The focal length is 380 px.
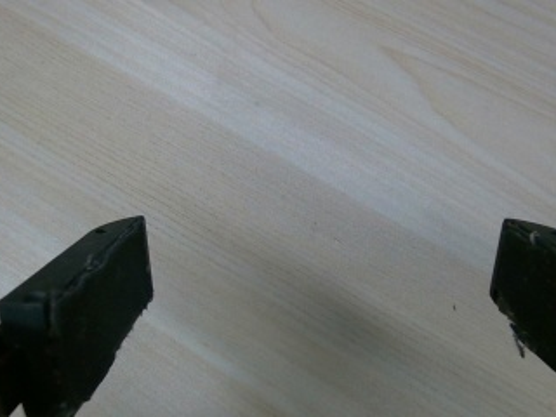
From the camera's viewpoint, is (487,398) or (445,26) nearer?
(487,398)

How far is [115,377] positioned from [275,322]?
0.060 meters

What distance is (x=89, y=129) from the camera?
15.8 cm

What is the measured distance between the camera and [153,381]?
0.135 m

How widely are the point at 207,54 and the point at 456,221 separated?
127 millimetres

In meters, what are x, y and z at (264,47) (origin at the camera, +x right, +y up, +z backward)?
(-0.006, 0.072, -0.168)

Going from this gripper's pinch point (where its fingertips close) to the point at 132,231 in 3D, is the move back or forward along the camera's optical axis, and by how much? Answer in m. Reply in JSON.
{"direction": "back", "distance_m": 0.039}

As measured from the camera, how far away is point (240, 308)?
14.2 cm

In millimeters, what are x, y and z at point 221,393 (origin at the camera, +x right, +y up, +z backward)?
(-20, -66, -134)

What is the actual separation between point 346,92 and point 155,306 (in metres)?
0.117

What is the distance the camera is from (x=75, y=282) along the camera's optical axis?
0.208 ft

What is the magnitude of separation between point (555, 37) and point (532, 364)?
14.5cm

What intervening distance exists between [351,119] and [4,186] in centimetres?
14.4

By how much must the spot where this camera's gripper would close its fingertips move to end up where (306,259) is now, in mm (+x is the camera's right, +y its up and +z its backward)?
(0, -13, -34)

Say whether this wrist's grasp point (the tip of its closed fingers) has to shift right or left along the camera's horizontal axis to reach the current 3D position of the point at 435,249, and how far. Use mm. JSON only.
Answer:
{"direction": "right", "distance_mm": 51}

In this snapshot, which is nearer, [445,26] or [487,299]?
[487,299]

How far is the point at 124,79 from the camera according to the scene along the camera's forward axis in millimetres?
164

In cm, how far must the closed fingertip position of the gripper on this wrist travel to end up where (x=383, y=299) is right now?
5.0

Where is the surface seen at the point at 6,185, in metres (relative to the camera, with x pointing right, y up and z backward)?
(-0.109, 0.009, -0.152)

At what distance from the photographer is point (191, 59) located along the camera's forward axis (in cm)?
16.7

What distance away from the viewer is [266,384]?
0.443ft

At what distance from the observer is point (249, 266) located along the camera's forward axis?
145 mm

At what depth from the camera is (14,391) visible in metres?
0.059

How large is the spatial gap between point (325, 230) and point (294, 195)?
19mm

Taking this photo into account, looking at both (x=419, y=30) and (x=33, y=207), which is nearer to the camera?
(x=33, y=207)
